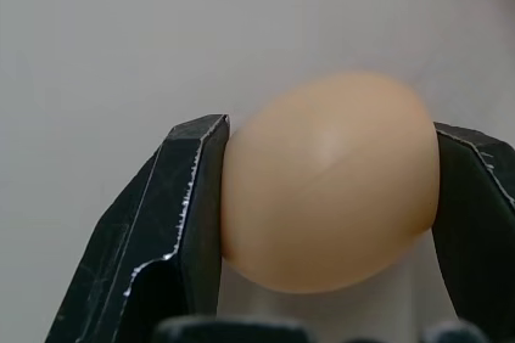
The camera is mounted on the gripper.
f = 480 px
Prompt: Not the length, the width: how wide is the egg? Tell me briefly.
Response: A grasp on the egg requires a jaw opening of about 3.8 cm.

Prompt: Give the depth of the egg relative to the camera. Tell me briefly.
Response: The depth of the egg is 7.6 cm.

